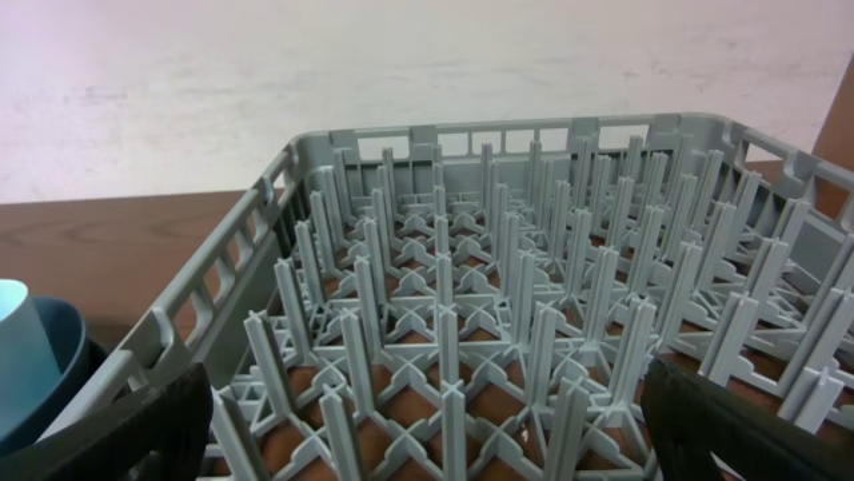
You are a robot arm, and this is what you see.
Prompt: Please estimate how far the cup at <28, 361> lies ahead of the gripper tips along its pointing axis. [cm]
Response: 14.6 centimeters

Prompt: does the tool need to go right to center on the cup at <28, 361>
(yes/no)
Response: No

